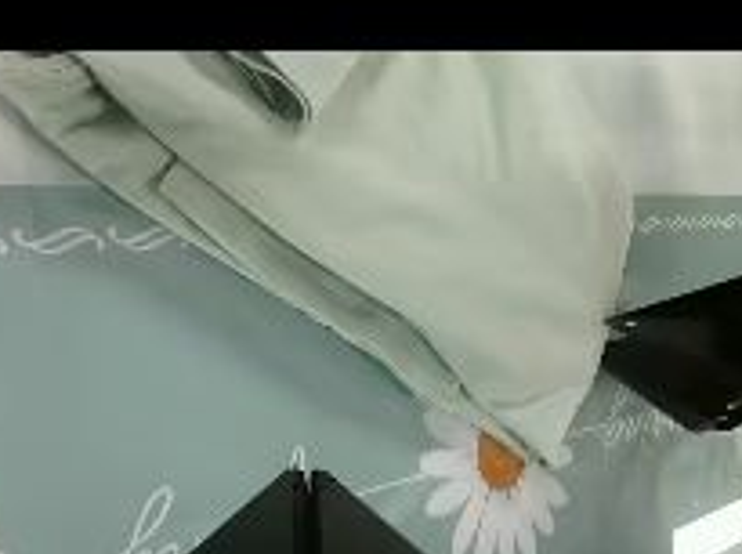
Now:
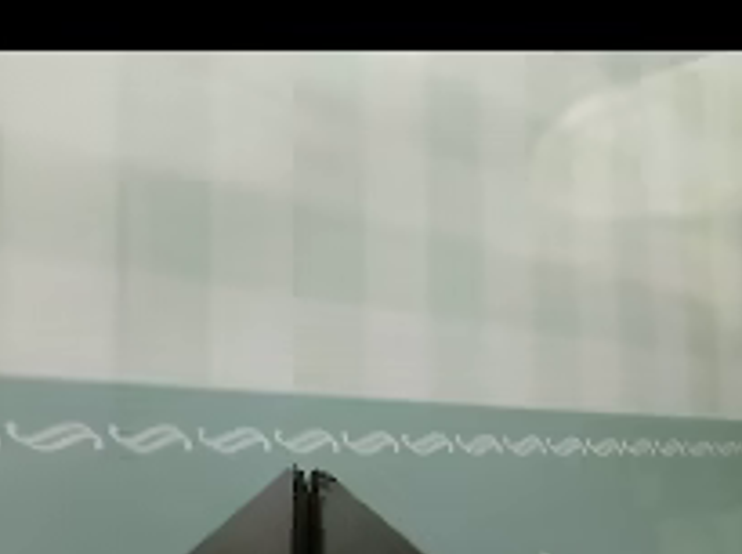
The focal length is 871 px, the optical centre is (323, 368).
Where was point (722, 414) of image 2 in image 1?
[665, 190]
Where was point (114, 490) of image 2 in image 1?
[23, 298]
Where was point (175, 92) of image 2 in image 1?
out of view
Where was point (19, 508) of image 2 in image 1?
out of view
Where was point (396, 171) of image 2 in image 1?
out of view
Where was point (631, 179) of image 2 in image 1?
out of view
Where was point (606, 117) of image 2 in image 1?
out of view
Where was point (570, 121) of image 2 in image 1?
out of view
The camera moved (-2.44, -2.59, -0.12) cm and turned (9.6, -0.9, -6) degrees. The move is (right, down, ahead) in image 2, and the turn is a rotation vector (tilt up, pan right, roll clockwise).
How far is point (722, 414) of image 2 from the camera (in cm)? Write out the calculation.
In image 1: (665, 190)
Lens distortion: small
Corrected for the turn = (665, 190) rotated by (-9.6, 0.9, 6) degrees = (684, 374)
Parallax in y = 374 - 414 = -40 px
Pixels from centre = 374 - 368 = 6 px
Depth = (focal length * move down - pixels from centre * move ahead) / parallax = (871 * (-2.59) - 6 * (-0.12)) / (-40) = (-2255.89 - (-0.72)) / (-40) = -2255.17 / (-40) = 56.4 cm
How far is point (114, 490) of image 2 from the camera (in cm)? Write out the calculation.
In image 1: (23, 298)
Lens distortion: small
Corrected for the turn = (23, 298) rotated by (-9.6, 0.9, 6) degrees = (40, 414)
Parallax in y = 414 - 490 = -76 px
Pixels from centre = 414 - 368 = 46 px
Depth = (focal length * move down - pixels from centre * move ahead) / parallax = (871 * (-2.59) - 46 * (-0.12)) / (-76) = (-2255.89 - (-5.52)) / (-76) = -2250.37 / (-76) = 29.6 cm
